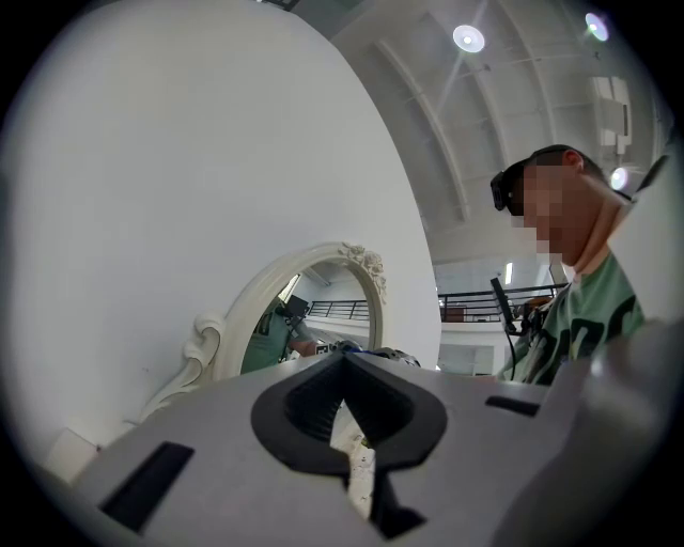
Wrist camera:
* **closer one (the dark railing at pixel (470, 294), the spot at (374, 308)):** the spot at (374, 308)
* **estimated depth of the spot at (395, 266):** 0.85 meters
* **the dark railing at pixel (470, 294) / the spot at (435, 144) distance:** 3.95 meters
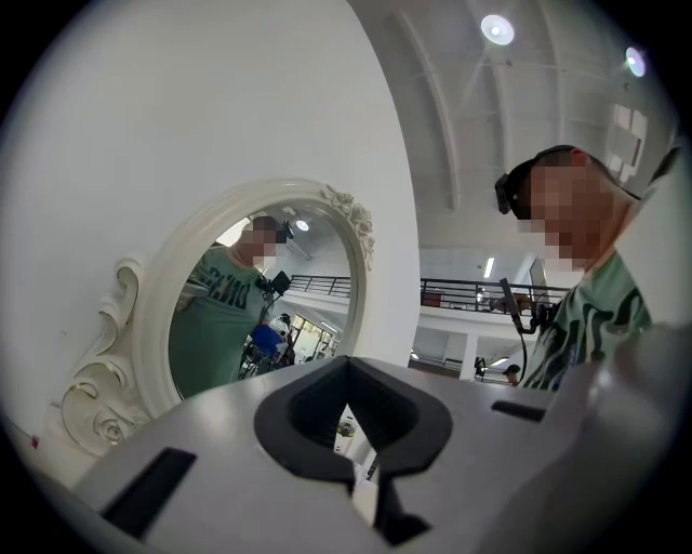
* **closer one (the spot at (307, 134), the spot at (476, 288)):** the spot at (307, 134)
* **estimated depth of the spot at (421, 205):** 4.53 meters
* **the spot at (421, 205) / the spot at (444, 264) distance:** 2.33 meters
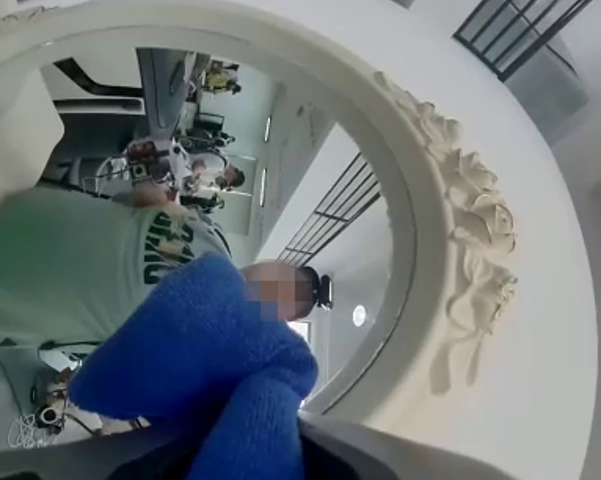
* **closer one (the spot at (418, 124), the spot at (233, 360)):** the spot at (233, 360)
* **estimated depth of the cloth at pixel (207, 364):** 0.09 meters
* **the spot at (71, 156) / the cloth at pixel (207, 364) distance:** 1.34 meters
